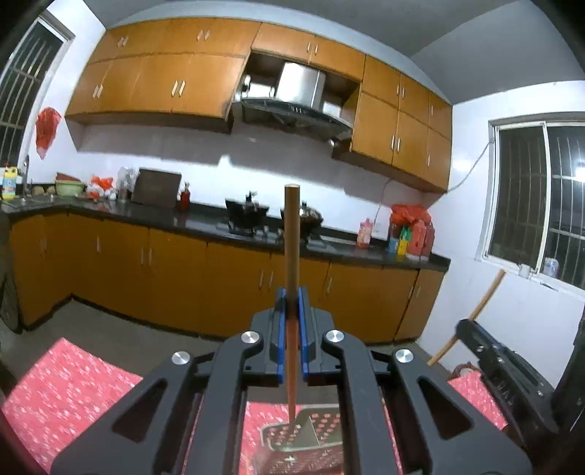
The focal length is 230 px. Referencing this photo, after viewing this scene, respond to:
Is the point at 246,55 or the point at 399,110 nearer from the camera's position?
the point at 246,55

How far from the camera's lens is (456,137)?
1.61 metres

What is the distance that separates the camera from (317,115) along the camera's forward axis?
133.7cm

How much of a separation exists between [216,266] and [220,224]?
0.32 m

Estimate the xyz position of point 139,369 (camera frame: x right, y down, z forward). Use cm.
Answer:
(-82.3, 70.7, 84.7)

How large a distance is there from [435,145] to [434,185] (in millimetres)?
382

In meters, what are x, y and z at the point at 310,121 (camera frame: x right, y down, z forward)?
(0.127, -0.808, 1.403)

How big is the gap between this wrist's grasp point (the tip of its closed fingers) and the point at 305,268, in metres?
1.25

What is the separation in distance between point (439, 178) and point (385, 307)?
4.168ft

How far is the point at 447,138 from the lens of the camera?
1658mm

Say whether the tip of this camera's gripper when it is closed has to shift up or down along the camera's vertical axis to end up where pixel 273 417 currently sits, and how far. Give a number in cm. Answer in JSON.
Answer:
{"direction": "down", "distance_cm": 30.0}

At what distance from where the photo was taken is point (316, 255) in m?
1.36

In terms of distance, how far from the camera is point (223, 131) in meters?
1.59

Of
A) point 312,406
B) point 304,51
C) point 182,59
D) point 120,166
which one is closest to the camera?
point 312,406

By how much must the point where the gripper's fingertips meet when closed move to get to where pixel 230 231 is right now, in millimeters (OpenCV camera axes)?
(-372, -79, 1207)

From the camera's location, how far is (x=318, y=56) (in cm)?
130.7

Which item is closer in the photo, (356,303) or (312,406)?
(312,406)

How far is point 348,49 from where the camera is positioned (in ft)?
4.35

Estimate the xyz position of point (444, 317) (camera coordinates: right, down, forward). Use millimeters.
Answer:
(1326, 689, 1540)

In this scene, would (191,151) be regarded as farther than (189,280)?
Yes

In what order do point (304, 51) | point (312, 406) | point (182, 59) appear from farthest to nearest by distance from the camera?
point (304, 51)
point (182, 59)
point (312, 406)

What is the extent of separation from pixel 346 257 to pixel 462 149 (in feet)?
5.27

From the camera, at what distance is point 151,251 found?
115.4 centimetres

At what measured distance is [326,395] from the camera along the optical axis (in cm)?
103.3

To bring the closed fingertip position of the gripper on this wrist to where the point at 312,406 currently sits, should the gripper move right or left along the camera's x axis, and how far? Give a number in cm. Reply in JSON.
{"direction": "right", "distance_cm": 2.7}

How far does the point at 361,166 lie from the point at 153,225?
5.536ft

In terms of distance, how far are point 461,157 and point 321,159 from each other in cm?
138.1
